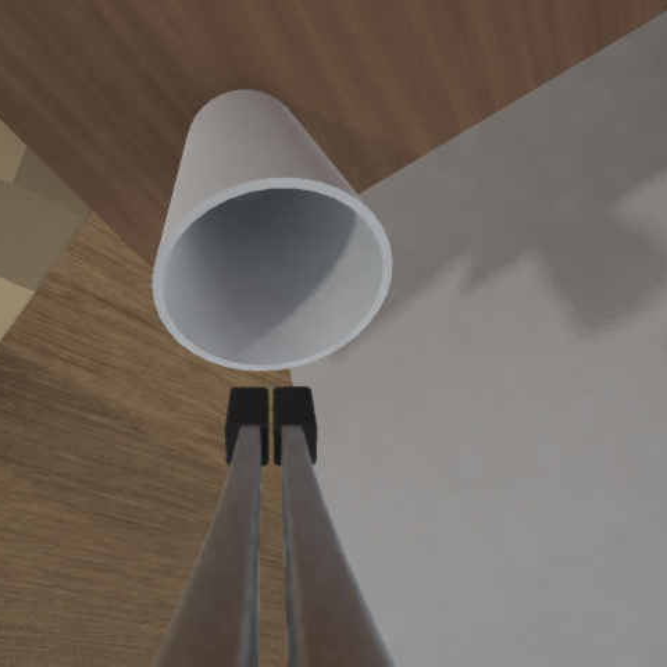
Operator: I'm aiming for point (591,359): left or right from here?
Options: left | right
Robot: right
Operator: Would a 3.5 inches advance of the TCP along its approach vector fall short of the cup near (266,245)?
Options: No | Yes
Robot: Yes
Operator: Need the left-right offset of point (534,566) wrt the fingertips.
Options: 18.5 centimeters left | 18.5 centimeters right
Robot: 18.5 centimeters right
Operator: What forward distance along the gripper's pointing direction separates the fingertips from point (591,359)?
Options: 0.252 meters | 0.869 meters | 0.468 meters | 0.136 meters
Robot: 0.252 meters
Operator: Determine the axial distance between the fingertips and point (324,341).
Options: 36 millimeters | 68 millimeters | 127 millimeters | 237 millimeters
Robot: 68 millimeters
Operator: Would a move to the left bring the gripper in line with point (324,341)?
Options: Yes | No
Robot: No
